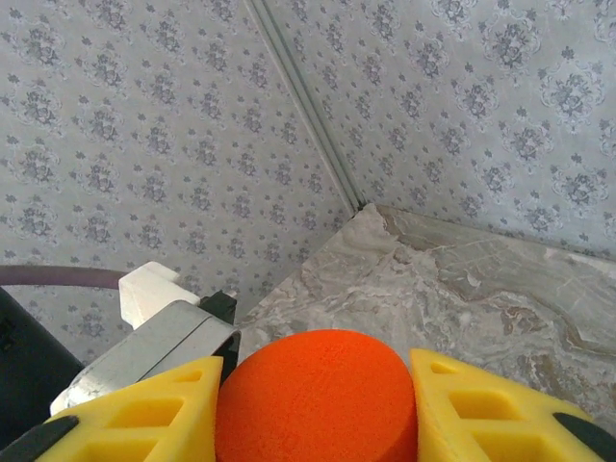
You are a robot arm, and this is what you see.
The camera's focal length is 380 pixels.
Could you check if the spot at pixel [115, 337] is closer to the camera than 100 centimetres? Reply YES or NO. YES
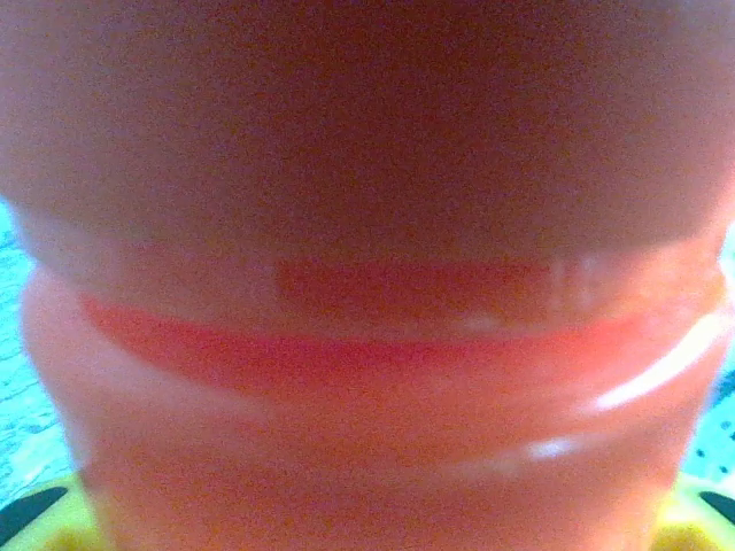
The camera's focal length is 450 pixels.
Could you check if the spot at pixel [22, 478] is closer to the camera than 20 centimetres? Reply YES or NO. NO
